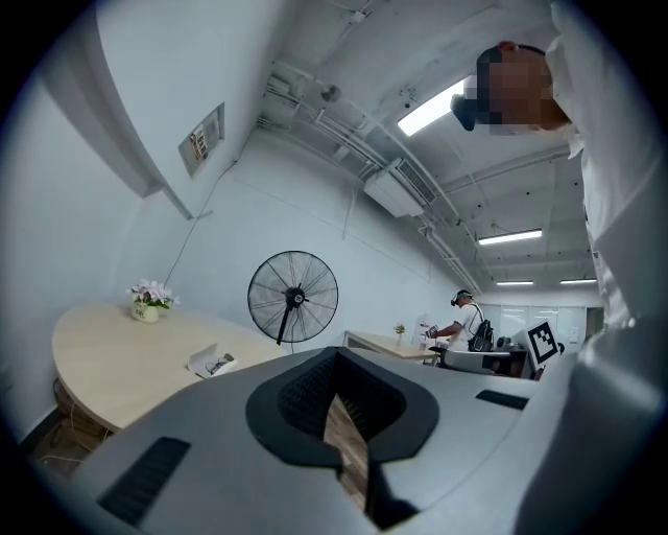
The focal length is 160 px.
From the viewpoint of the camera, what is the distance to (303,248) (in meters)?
2.014

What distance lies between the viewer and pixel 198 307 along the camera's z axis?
1.345m

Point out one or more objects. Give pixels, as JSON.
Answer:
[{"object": "glasses case", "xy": [212, 362]}]

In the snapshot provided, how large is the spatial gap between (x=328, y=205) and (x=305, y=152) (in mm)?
928

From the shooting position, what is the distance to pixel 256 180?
1.745m

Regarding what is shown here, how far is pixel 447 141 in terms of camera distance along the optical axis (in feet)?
5.093

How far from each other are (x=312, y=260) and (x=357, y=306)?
1298mm

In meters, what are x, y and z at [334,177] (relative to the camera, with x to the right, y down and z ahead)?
(0.019, -1.452, 2.291)

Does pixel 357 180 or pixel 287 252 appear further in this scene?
pixel 357 180

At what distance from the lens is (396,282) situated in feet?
9.181

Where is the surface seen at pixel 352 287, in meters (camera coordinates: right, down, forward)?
(0.283, 0.288, 2.329)

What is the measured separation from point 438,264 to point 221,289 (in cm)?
453.1

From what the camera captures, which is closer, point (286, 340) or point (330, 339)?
point (286, 340)

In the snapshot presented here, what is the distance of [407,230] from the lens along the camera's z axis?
3.080m

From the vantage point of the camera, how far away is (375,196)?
241.2cm

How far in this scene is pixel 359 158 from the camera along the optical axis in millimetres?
2073

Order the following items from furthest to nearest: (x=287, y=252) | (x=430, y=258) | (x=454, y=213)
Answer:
(x=430, y=258), (x=454, y=213), (x=287, y=252)

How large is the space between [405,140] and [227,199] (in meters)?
2.531
